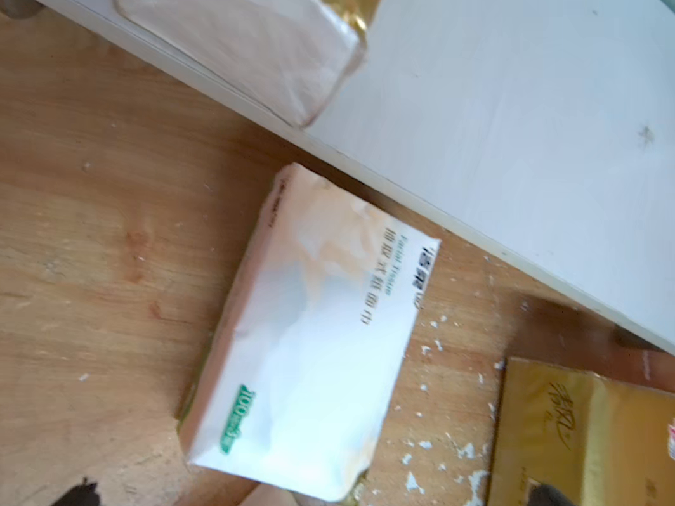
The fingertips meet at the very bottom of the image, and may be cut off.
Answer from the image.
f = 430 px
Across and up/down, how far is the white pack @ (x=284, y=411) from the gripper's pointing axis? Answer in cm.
1.0 left, 5.2 down
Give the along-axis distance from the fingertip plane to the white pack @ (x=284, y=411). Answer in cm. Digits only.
7.8
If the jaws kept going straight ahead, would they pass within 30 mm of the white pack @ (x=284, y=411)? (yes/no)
No
